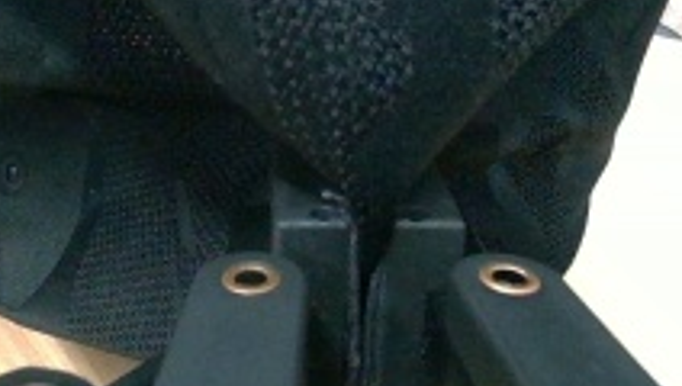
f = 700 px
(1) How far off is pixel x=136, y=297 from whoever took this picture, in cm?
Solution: 14 centimeters
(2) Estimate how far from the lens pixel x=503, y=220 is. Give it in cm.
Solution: 13 centimeters
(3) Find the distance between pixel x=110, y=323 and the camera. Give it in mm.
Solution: 144 millimeters
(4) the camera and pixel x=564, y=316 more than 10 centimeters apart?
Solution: no
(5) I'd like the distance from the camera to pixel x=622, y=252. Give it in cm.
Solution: 32 centimeters
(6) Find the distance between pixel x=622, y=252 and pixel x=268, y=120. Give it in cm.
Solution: 27 centimeters
